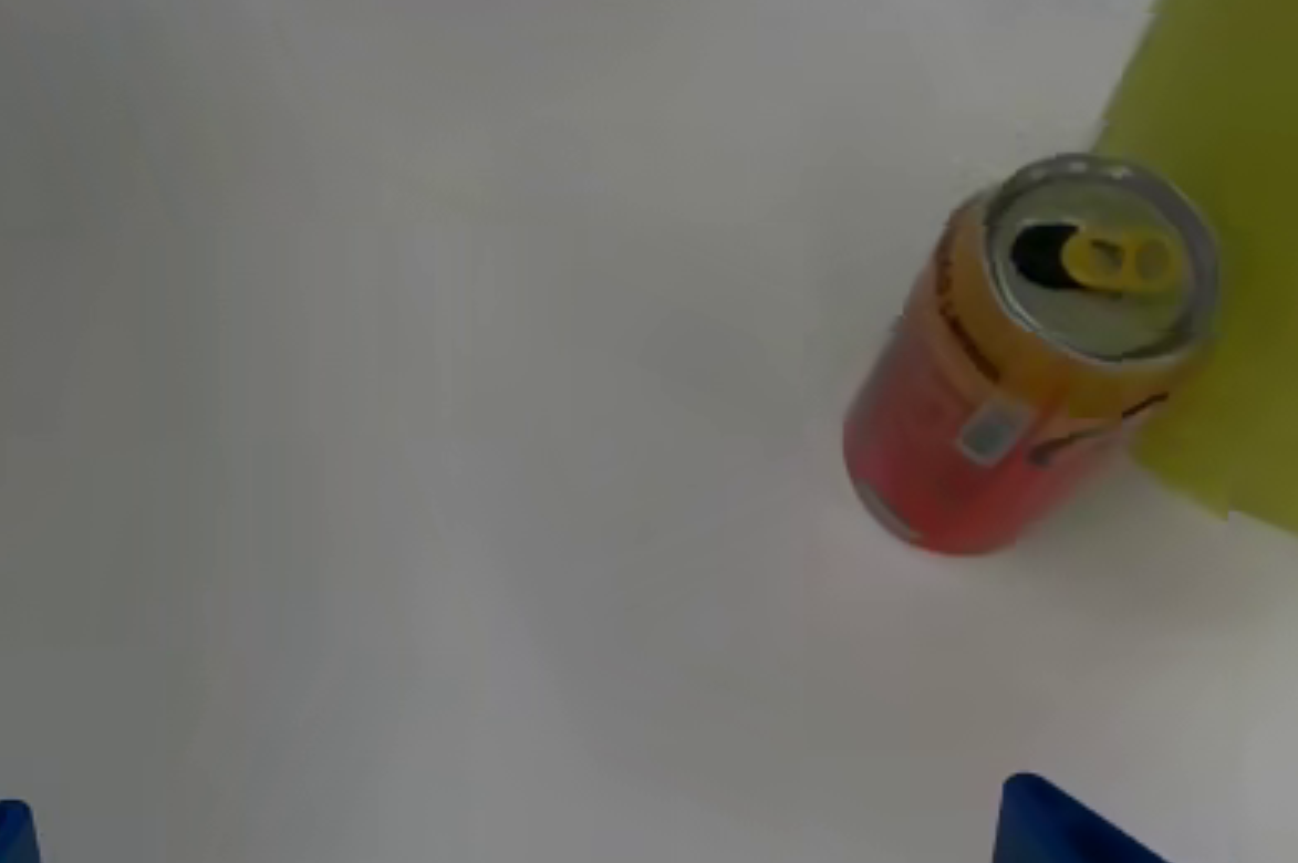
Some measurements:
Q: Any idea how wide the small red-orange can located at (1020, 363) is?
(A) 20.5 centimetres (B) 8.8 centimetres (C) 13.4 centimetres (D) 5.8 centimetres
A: D
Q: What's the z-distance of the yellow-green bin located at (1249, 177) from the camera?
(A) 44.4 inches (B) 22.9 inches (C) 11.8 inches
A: C
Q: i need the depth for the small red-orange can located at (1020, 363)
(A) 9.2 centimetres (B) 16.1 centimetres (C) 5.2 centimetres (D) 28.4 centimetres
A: D
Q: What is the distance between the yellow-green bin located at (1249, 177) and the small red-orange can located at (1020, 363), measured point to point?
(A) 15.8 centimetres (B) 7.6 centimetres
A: B
